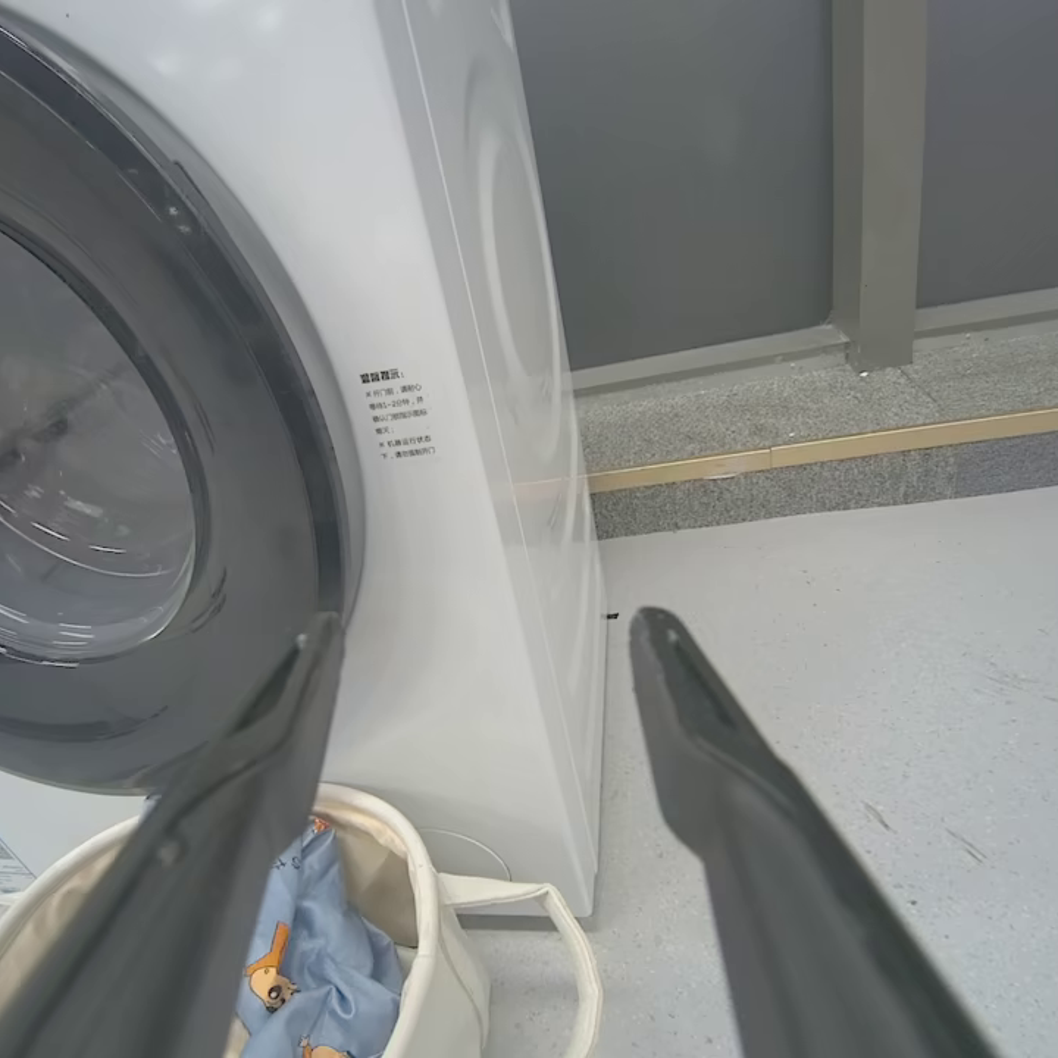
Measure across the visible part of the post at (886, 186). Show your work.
Real span ≈ 14.1 cm
Edges: (832, 186), (920, 186)
Span in the image = 920 − 832 = 88 px
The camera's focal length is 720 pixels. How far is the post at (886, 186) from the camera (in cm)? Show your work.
Distance = focal length × real span ÷ span in the image = 720 × 14.1 ÷ 88 = 115.4 cm
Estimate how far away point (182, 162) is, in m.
0.322
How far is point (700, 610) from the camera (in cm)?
99.4
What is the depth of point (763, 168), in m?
1.253
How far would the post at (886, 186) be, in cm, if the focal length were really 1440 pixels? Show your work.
Distance = focal length × real span ÷ span in the image = 1440 × 14.1 ÷ 88 = 230.7 cm
